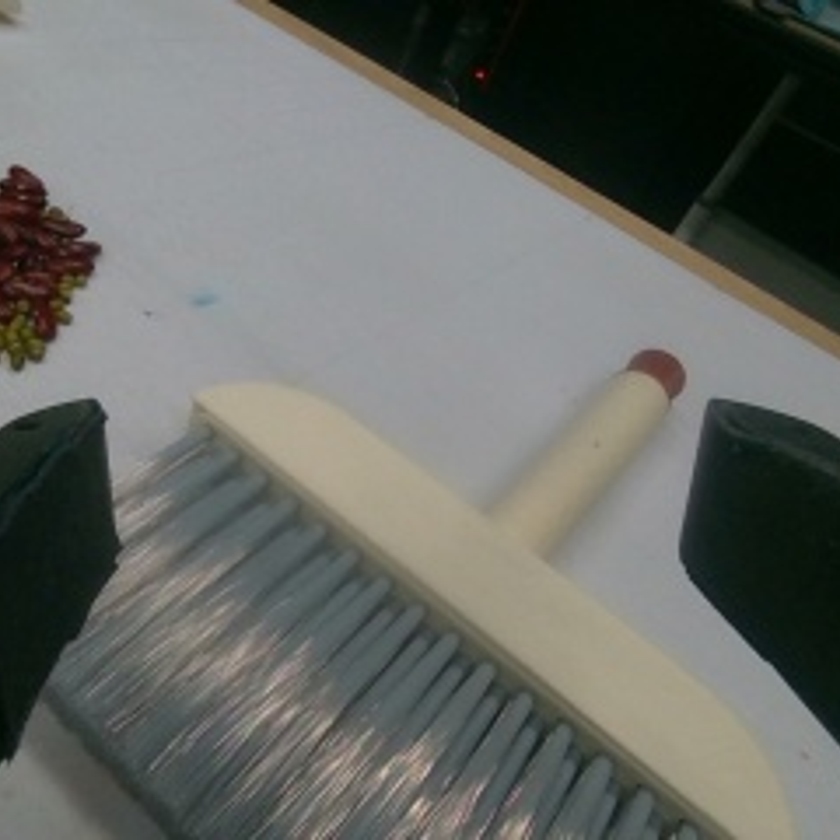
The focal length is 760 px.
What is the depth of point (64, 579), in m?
0.083
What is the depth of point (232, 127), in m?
0.369
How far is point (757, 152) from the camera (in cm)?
147.2
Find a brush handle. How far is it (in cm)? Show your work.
Pixel: (572, 470)
Edge pixels: (567, 425), (619, 472)
Size in pixels = √((619 - 567)² + (472 - 425)²) = 70 px
Actual size ≈ 2.2 cm
Distance from the camera = focal length × actual size / size in pixels = 760 × 2.2 / 70 = 23.9 cm
